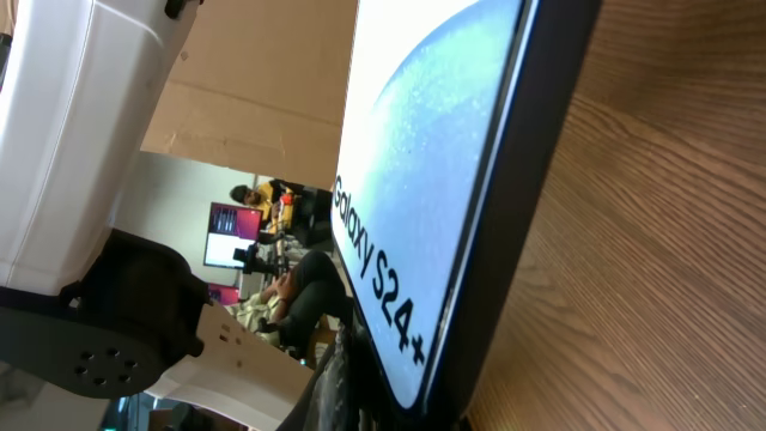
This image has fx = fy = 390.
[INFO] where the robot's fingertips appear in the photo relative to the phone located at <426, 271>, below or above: below
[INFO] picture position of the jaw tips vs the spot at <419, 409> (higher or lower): higher
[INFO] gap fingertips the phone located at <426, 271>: 5 centimeters
